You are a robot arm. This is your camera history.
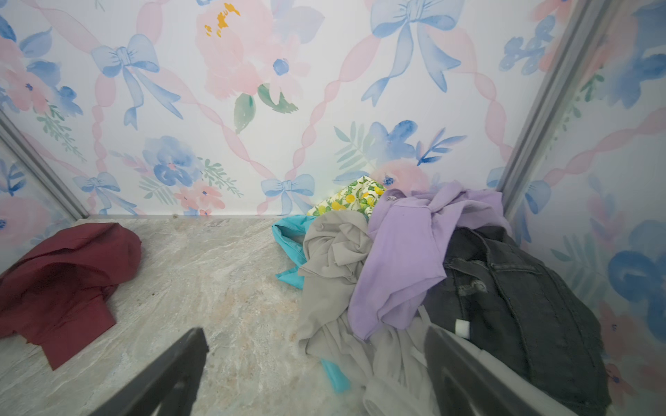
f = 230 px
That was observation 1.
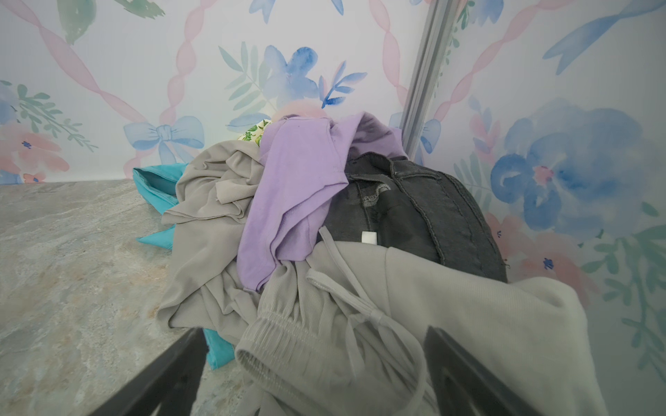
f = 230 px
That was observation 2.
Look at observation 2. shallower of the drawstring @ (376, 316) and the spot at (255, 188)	the drawstring @ (376, 316)
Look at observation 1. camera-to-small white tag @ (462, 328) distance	28.7 cm
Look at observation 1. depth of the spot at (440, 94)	44.1 cm
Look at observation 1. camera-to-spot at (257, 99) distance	48.9 cm
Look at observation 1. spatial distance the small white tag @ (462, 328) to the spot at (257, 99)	50.6 cm
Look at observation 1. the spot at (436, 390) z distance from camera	8.6 cm
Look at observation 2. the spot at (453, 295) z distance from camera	15.2 cm
